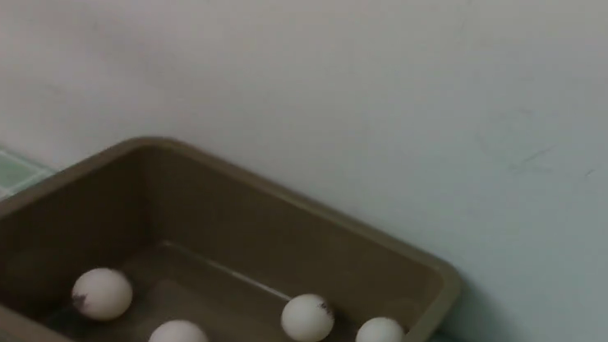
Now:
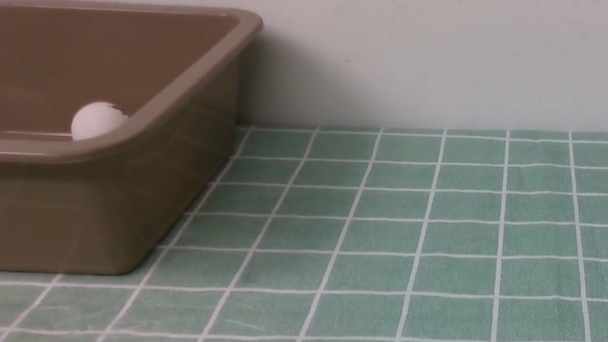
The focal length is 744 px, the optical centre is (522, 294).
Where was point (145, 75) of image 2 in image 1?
hidden
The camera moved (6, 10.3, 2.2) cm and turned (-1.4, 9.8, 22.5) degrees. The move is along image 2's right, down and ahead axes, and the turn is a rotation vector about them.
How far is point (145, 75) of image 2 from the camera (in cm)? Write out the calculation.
In image 1: hidden, so can't triangulate
Estimated depth ≈ 52.8 cm
